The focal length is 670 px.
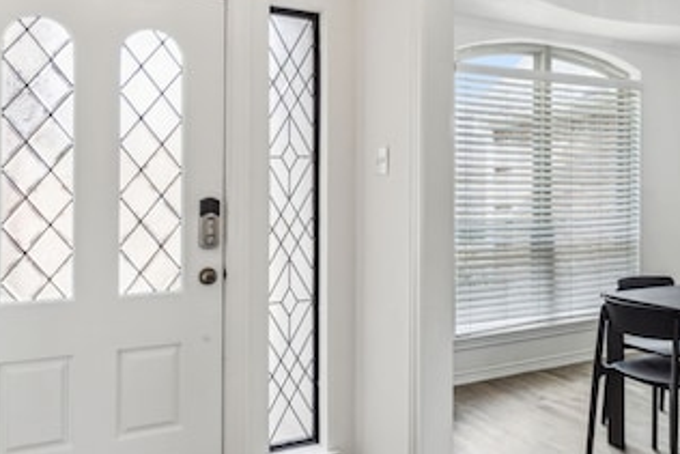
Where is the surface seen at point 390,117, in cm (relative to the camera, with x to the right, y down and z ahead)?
(20, -43, 259)

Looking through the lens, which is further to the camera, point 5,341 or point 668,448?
point 668,448

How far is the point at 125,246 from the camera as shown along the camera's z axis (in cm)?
255

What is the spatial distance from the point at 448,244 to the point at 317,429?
3.56ft

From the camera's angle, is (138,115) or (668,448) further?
(668,448)

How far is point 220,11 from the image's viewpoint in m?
2.62

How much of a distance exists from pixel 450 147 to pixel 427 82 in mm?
249

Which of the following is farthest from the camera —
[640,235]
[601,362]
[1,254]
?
[640,235]

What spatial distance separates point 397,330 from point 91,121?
1.34 meters

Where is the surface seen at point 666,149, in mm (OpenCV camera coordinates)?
(2581, -612, 5008)

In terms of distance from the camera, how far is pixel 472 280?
14.3 feet

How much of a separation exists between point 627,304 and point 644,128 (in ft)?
8.37

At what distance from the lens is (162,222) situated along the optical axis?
8.51ft

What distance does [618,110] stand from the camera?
15.7ft

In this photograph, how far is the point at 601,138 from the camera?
4.73 metres

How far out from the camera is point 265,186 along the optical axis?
8.86ft

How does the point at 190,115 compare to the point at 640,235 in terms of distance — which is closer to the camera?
the point at 190,115

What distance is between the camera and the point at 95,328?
2.52 m

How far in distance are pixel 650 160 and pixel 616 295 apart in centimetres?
223

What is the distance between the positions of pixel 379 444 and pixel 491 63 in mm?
2732

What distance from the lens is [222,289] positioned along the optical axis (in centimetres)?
268

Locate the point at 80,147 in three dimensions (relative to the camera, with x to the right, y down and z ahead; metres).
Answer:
(-0.89, -0.28, 2.46)

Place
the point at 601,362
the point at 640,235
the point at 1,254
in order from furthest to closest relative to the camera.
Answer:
1. the point at 640,235
2. the point at 601,362
3. the point at 1,254
